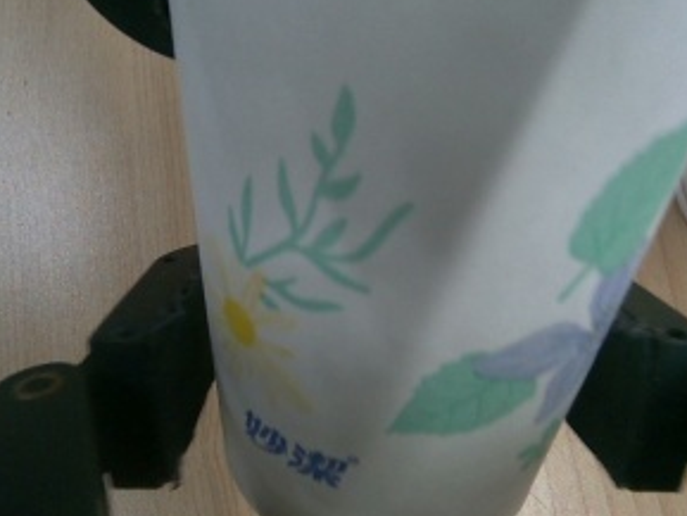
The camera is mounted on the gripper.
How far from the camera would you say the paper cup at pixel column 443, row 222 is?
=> 1.9 inches
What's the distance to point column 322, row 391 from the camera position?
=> 2.4 inches
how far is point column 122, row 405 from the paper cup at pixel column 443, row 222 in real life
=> 1.9 inches
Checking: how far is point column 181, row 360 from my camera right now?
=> 2.8 inches
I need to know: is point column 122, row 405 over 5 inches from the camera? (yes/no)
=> No
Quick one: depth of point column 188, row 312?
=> 2.9 inches
